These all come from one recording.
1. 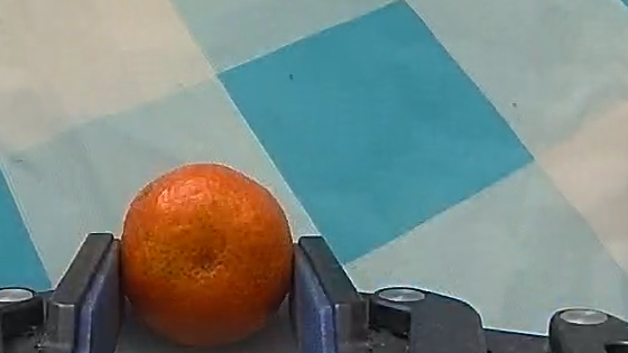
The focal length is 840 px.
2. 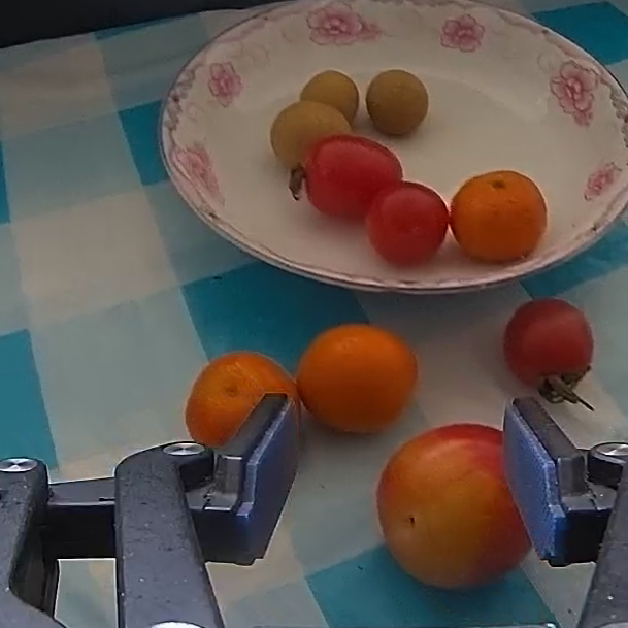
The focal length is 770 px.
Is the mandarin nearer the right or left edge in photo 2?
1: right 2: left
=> 1
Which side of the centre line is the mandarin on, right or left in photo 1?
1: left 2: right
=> 1
